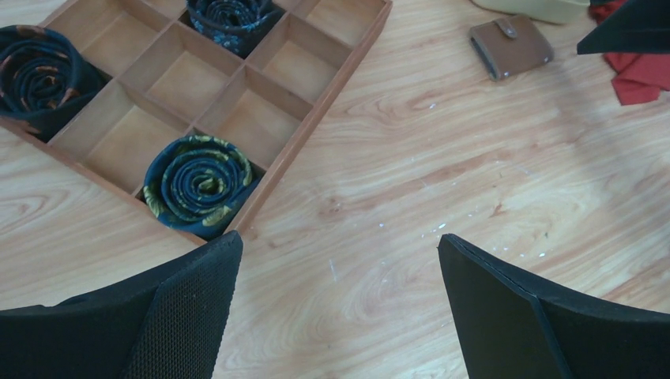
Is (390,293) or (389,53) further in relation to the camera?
(389,53)

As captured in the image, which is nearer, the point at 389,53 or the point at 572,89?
the point at 389,53

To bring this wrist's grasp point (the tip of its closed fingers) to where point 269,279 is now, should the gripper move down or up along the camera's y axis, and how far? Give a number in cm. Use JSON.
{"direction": "down", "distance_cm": 6.6}

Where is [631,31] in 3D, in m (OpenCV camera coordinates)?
(0.280, -0.155, 0.325)

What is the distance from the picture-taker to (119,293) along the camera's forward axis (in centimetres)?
7.9

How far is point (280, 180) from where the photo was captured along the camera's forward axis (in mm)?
361

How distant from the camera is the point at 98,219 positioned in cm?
31.9

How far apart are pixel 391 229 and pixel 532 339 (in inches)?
11.55

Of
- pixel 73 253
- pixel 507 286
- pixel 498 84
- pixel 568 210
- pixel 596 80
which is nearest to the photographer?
pixel 507 286

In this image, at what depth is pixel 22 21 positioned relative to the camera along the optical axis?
362 millimetres

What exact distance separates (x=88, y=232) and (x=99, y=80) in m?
0.14

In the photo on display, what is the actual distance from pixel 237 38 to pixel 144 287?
307 mm

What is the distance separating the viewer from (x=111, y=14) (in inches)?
14.66

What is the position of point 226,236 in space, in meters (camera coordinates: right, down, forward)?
(-0.045, 0.017, 0.135)

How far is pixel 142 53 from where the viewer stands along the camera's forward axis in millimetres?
325

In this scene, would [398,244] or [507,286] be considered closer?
[507,286]

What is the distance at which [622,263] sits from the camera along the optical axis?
0.41 metres

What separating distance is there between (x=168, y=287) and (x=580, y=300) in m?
0.10

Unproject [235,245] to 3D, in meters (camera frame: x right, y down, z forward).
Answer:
(-0.044, 0.022, 0.142)

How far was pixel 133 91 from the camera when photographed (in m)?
0.32

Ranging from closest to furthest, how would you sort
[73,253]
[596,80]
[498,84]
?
[73,253] < [498,84] < [596,80]

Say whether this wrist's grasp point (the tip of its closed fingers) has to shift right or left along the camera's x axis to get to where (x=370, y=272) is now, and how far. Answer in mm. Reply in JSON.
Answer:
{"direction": "right", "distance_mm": 31}

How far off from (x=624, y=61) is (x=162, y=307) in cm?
65.7

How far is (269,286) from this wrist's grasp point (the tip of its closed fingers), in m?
0.21

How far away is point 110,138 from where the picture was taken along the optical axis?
340 mm

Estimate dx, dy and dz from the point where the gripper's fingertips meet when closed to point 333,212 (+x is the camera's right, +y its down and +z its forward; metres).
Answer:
(-0.008, 0.002, 0.213)

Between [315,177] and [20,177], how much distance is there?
279mm
